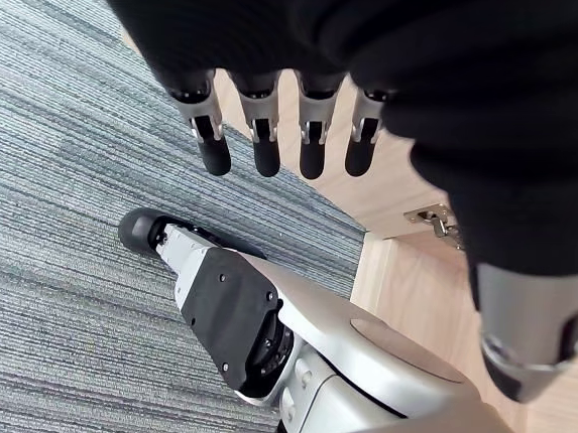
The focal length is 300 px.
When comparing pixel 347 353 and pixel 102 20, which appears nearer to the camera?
pixel 347 353

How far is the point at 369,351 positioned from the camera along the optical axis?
0.099m

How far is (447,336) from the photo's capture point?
1.469ft

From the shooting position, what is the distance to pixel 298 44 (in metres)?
0.062

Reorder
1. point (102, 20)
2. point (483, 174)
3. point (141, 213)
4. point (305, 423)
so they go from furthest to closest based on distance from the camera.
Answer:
point (102, 20) > point (141, 213) > point (305, 423) > point (483, 174)

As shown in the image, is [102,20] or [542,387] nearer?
[542,387]

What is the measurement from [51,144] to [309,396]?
437mm

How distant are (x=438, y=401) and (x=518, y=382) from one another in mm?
32

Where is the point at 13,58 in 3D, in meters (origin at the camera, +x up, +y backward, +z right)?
(0.194, -0.395, -0.338)

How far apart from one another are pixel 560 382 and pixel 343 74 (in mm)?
624

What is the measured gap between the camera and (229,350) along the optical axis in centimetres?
13.8

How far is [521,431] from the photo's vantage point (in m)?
0.466

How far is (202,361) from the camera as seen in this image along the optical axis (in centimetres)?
39.8

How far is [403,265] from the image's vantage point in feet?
1.465

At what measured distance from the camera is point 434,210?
34.0 cm

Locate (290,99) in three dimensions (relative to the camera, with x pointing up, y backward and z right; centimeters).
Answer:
(11.6, -30.8, 0.2)

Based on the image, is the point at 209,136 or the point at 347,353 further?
the point at 209,136

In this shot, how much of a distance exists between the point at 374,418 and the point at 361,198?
1.085ft

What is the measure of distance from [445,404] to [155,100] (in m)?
0.477

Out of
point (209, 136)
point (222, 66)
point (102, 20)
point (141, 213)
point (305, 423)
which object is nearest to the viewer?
point (222, 66)

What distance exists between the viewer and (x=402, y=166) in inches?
12.10

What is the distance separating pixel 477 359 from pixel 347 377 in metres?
0.486

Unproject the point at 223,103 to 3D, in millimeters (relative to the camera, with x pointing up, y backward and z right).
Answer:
(137, -381, -78)
